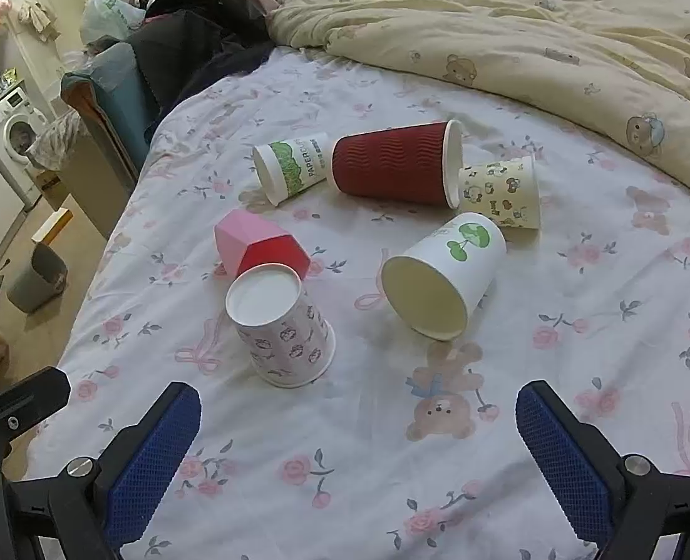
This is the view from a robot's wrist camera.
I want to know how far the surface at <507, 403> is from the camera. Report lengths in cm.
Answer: 22.8
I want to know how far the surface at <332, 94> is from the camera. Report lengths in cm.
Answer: 59.1
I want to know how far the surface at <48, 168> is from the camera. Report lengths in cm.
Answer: 72.3
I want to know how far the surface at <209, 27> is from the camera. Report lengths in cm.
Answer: 88.8
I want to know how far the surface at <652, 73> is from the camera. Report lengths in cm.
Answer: 36.0
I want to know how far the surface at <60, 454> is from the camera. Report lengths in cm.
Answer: 23.8
